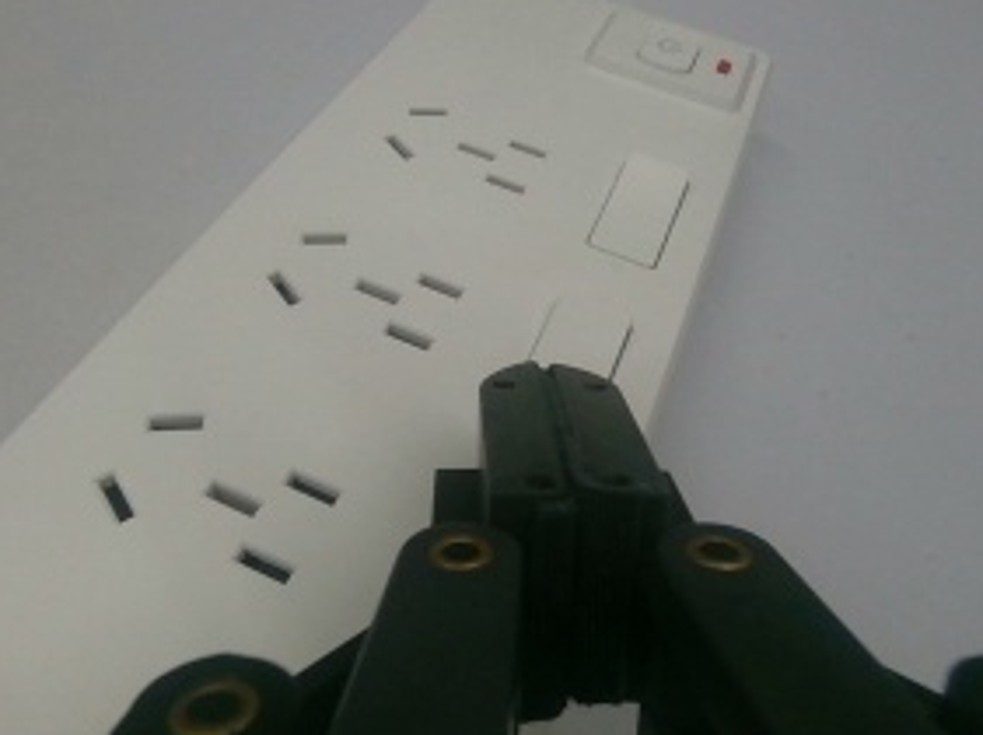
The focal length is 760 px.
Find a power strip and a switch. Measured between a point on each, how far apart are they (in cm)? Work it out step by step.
Power strip: at (470, 232), depth ≈ 14.7 cm
Switch: at (631, 232), depth ≈ 15.1 cm
Offset in the image plane ≈ 3.2 cm
Depth offset = 15.1 - 14.7 = 0.4 cm
Straight-line distance = √(offset in the image plane² + depth offset²) = √(3.2² + 0.4²) = 3.2 cm
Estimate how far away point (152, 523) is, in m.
0.11
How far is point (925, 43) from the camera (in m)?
0.26
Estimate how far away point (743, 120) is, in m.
0.18
